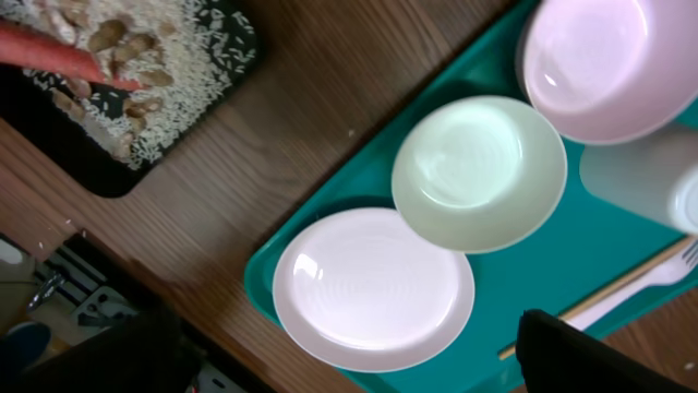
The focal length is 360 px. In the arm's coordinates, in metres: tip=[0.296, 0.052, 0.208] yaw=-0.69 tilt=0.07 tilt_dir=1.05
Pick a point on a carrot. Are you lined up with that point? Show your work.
Carrot: at (29, 49)
Spot straight below the gripper: (353, 140)
Error right in the picture ≈ -0.235 m
Error up in the picture ≈ 0.068 m
Picture right, in the arm's axes = (cos(yaw), sin(yaw)) = (cos(-0.69), sin(-0.69)) = (0.771, -0.637)
Picture up, in the arm's axes = (-sin(yaw), cos(yaw)) = (0.637, 0.771)
Move = error right · picture right + error up · picture up = -0.235 · (0.771, -0.637) + 0.068 · (0.637, 0.771) = (-0.138, 0.202) m
New position = tip + move = (0.296, 0.052) + (-0.138, 0.202) = (0.158, 0.254) m
Distance to move = √((-0.138)² + 0.202²) = 0.245 m
Lined up (within 0.02 m)? 0.245 ≥ 0.02, so no
